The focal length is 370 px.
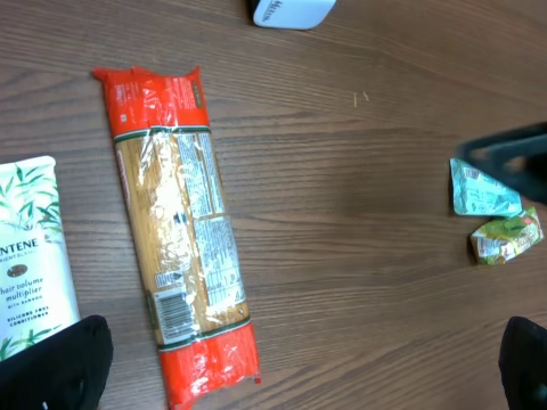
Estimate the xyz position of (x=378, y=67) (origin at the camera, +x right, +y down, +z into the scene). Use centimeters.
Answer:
(14.1, -18.3, 48.5)

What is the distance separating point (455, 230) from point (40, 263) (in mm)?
490

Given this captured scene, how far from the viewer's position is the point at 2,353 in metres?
0.266

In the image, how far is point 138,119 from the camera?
319mm

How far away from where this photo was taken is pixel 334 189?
0.433m

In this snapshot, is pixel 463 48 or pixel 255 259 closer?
pixel 255 259

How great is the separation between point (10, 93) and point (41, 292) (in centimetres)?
16.2

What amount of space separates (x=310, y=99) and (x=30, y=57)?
0.269 m

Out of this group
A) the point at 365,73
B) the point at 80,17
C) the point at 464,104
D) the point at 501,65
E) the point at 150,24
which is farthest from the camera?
the point at 501,65

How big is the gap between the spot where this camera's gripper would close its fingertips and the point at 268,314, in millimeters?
296

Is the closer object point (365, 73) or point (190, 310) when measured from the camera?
point (190, 310)

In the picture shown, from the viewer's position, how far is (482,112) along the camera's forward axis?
0.572 metres

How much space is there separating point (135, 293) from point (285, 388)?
18.1 centimetres

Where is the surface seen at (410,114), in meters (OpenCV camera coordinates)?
(0.191, -0.126, 0.501)

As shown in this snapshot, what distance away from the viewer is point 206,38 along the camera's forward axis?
1.267 feet

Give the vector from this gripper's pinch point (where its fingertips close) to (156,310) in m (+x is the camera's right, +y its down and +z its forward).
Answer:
(-0.103, 0.054, 0.220)

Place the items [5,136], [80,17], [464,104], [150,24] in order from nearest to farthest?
[5,136] < [80,17] < [150,24] < [464,104]

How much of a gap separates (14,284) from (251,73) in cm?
28.6

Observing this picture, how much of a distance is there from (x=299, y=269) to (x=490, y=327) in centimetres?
33.6

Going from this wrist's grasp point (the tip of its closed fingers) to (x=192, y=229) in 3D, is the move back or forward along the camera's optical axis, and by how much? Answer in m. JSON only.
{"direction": "forward", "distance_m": 0.230}

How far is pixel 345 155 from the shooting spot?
44.5 cm

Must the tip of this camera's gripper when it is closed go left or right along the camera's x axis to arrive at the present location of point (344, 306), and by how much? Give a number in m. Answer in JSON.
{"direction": "right", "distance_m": 0.076}

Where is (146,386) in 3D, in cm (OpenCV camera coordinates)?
(-10.9, 15.7, 32.6)

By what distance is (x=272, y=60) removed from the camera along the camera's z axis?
1.366ft

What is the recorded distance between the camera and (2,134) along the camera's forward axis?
0.304 meters

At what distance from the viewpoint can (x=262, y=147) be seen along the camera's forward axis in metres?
0.399

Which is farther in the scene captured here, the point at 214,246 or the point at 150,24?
the point at 150,24
